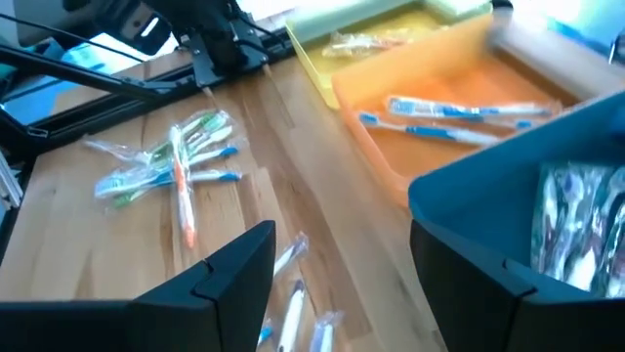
Of the spot at pixel x=55, y=179 and the spot at pixel x=191, y=180, the more remote from the camera is the spot at pixel x=55, y=179.
Of the spot at pixel x=344, y=224 and the spot at pixel x=452, y=91, the more remote from the camera is the spot at pixel x=452, y=91.
Of the spot at pixel x=300, y=260 and the spot at pixel x=30, y=154, the more remote from the camera is the spot at pixel x=30, y=154.
